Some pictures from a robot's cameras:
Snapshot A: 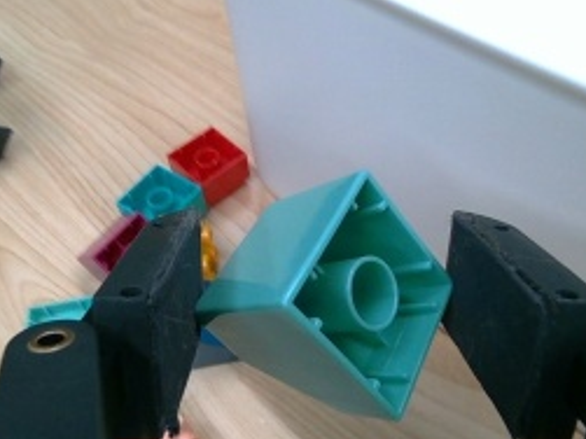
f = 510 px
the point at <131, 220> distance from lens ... 23.8 cm.
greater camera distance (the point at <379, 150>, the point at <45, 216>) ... The point at <45, 216>.
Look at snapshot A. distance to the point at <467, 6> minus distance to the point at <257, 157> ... 4.8 cm.
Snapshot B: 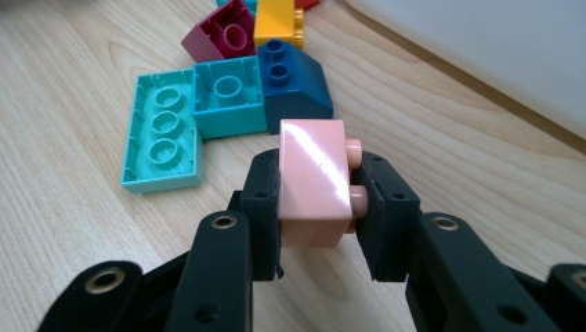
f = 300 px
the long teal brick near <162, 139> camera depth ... 13.6 cm.
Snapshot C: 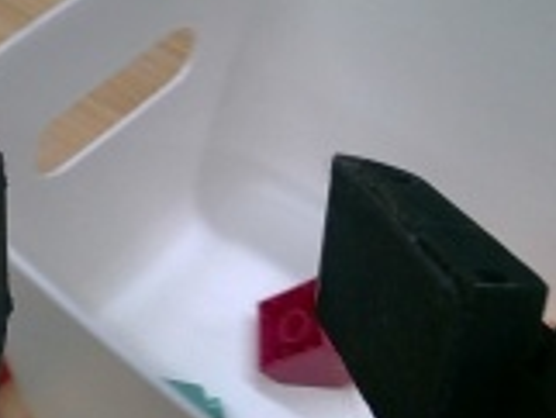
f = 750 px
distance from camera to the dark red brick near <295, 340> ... 29.4 cm.
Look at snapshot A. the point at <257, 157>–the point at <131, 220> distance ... 6.9 cm.
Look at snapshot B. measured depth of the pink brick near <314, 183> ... 8.6 cm.
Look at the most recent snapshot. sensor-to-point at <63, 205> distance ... 26.3 cm.
